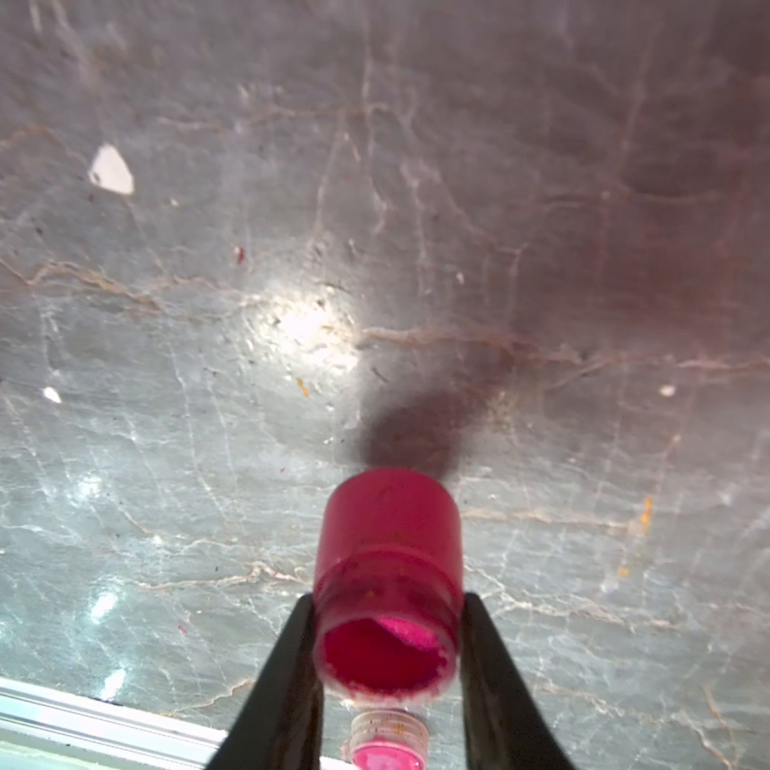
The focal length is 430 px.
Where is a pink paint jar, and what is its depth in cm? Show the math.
Pixel: (389, 570)
Edge pixels: (314, 586), (462, 586)
Span in pixels = 462 - 314 = 148 px
Physical span ≈ 2.9 cm
Distance from the camera = focal length * physical span / span in pixels = 430 * 2.9 / 148 = 8.4 cm
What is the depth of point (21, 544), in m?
0.15
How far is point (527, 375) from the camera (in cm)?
9.9
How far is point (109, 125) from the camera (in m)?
0.08
